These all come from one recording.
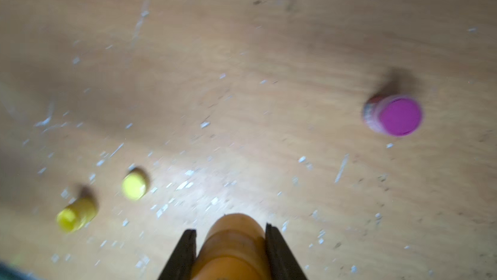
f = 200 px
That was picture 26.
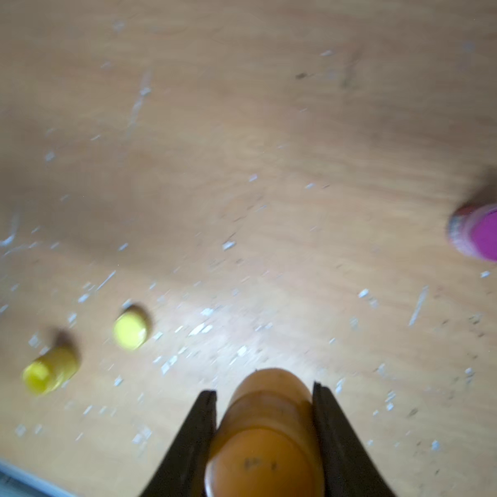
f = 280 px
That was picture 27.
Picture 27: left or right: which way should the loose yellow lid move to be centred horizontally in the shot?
Right.

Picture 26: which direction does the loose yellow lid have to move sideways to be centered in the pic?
Right.

